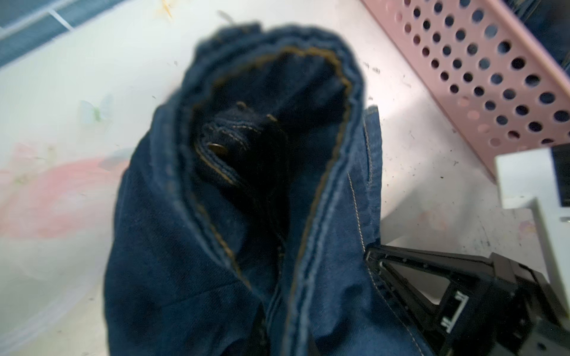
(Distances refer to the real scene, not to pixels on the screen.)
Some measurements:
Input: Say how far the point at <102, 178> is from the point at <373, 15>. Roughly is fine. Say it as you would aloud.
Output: three hundred forty-three millimetres
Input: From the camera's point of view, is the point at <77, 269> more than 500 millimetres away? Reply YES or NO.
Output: NO
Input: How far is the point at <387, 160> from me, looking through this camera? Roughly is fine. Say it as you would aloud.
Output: two hundred four millimetres
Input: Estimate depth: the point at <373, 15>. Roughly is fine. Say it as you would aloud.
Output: two hundred twenty-three millimetres
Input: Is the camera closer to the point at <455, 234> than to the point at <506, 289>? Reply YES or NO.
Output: NO
